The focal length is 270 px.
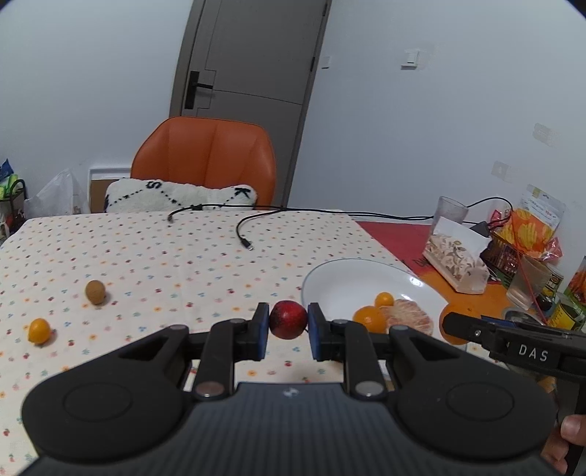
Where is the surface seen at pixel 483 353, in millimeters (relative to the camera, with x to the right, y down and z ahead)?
(263, 148, 281)

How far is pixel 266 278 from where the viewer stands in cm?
36.0

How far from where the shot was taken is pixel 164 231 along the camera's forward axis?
0.416m

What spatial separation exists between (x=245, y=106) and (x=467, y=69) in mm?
1274

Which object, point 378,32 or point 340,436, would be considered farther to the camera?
point 378,32

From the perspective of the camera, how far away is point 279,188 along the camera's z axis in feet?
6.318

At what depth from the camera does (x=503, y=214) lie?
65.8cm

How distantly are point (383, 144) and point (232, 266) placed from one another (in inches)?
40.85

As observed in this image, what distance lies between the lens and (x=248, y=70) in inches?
55.53

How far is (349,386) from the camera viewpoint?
6.2cm

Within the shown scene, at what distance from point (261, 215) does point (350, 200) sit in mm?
923

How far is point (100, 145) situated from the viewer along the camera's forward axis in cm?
125.0

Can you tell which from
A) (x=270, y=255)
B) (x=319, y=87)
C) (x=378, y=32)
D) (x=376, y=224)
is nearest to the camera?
(x=270, y=255)

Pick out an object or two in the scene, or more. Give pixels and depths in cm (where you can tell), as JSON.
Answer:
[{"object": "small red fruit", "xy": [288, 319], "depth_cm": 13.6}, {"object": "black cable", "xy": [245, 243]}, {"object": "small orange fruit", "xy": [39, 330]}, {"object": "orange chair", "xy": [205, 161], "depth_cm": 84.8}, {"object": "white plate", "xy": [341, 282], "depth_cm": 34.9}, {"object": "brown round fruit", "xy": [95, 291], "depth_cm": 23.6}]

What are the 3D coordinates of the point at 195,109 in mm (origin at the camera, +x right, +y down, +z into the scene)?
(-564, -805, 1412)

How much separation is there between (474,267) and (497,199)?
1.498ft

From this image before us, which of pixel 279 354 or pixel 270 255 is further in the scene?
pixel 270 255

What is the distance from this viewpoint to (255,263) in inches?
15.06
